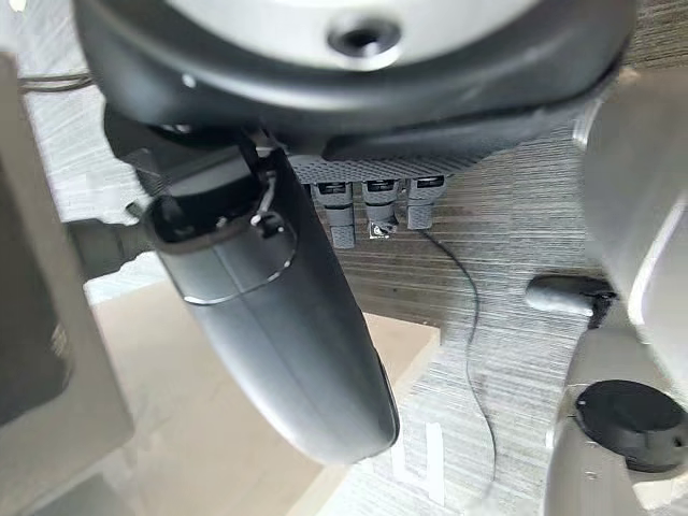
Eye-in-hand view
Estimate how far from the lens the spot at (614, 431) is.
28.7 centimetres.
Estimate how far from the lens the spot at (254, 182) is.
6.3 centimetres.
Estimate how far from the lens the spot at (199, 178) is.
6.1 centimetres.
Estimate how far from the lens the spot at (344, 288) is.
8.3 centimetres.
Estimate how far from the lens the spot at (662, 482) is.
26.5 centimetres.
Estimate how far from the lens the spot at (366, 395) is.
9.5 centimetres.
